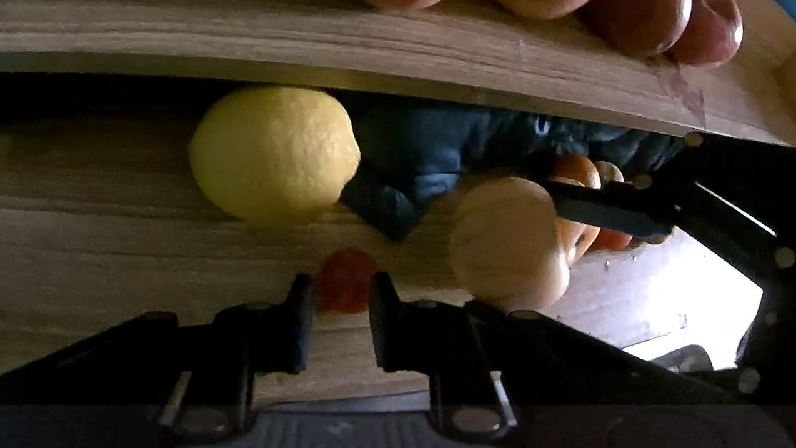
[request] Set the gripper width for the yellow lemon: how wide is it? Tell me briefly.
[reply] Close to 0.064 m.
